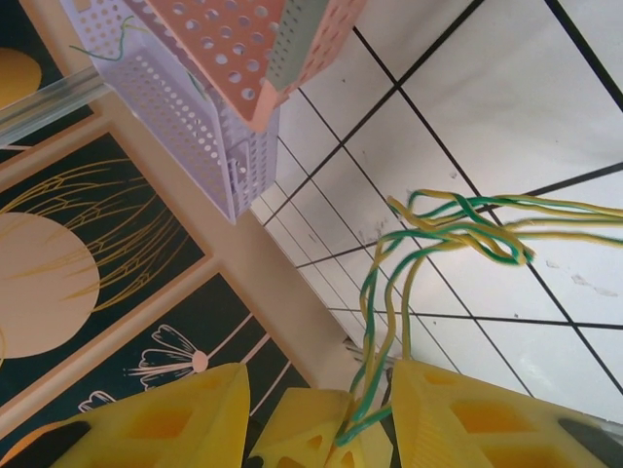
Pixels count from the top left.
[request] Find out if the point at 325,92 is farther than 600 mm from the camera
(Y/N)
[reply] N.
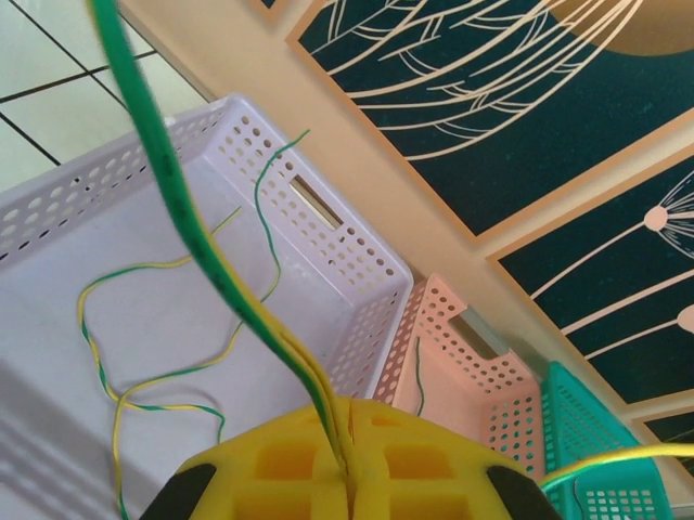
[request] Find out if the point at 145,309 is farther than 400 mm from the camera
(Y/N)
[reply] N.
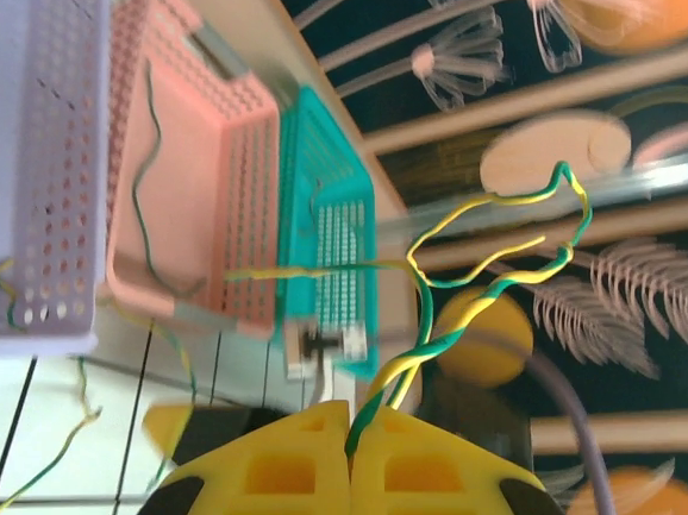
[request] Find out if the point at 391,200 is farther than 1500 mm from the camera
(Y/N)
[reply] N.
